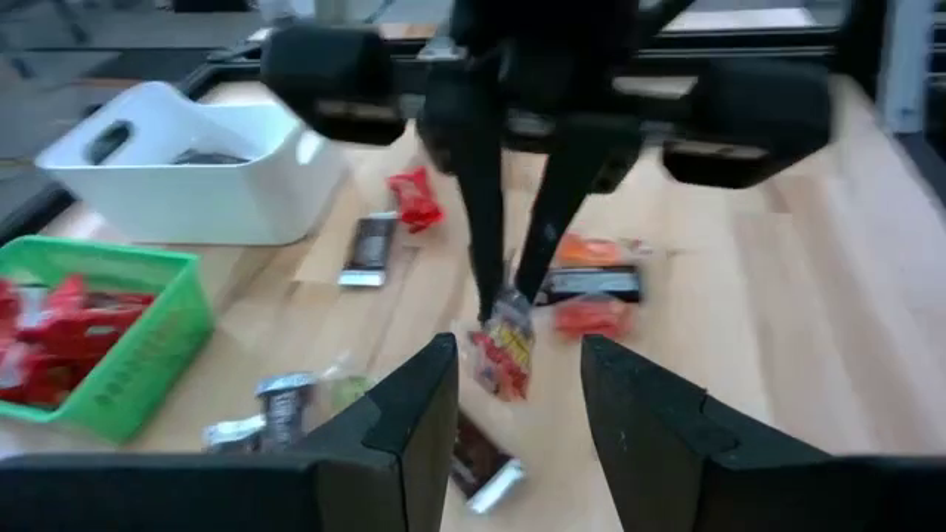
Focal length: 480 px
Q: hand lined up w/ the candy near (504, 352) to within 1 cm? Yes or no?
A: no
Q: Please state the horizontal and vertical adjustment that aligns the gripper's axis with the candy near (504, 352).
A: 0.2 cm to the left; 2.0 cm down
